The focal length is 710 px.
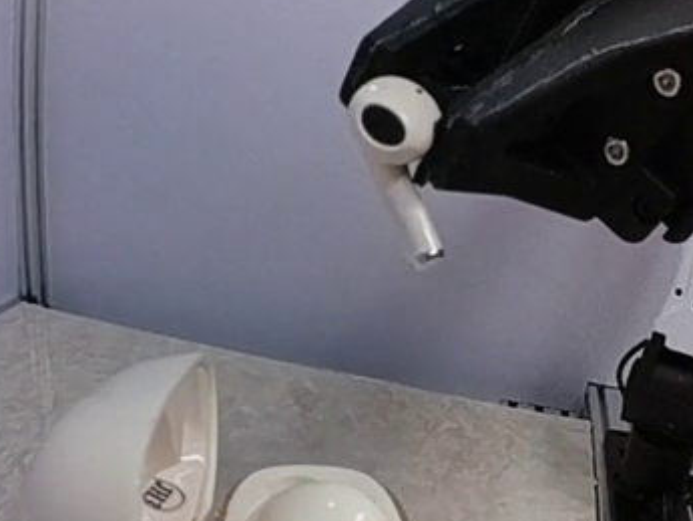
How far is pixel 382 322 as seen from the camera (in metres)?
0.823

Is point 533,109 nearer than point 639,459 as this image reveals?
Yes

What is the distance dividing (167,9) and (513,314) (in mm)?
533

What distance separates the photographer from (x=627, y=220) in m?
0.174

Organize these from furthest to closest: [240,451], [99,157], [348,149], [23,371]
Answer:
[99,157]
[348,149]
[23,371]
[240,451]

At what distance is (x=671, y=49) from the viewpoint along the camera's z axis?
0.423 ft

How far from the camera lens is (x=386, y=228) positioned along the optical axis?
2.598 feet

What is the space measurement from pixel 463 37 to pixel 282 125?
2.225ft

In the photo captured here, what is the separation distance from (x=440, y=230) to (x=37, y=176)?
53.5cm

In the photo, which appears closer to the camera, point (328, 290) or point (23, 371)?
point (23, 371)

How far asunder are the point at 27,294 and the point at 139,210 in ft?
0.745

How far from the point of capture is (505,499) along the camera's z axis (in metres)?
0.562

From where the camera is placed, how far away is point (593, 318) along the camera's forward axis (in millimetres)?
757

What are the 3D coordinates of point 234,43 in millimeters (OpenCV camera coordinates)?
(-126, -248, 777)

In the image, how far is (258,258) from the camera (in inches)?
33.18

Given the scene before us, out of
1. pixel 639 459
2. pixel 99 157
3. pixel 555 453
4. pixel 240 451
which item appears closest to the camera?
pixel 639 459

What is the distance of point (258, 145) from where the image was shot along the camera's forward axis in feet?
2.637

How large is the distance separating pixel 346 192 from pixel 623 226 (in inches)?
24.54

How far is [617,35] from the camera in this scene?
0.410 ft

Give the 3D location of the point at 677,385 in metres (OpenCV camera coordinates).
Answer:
(0.258, 0.094, 0.506)

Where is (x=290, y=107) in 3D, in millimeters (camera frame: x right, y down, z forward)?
(-62, -171, 782)

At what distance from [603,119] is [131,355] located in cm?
68.6

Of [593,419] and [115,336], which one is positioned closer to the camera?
[593,419]
